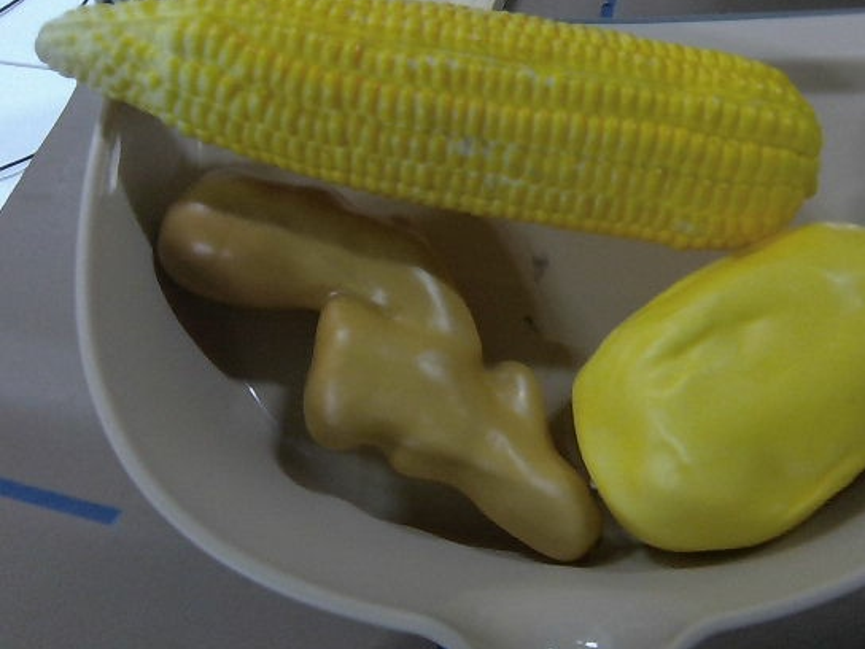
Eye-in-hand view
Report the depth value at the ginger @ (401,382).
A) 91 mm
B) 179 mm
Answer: B
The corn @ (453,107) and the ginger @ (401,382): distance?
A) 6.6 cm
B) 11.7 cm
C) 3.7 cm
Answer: A
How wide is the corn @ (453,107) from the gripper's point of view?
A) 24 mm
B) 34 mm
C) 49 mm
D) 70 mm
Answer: C
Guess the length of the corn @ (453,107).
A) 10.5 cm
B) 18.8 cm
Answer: B
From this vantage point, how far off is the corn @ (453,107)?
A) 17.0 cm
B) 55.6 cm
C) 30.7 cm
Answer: A
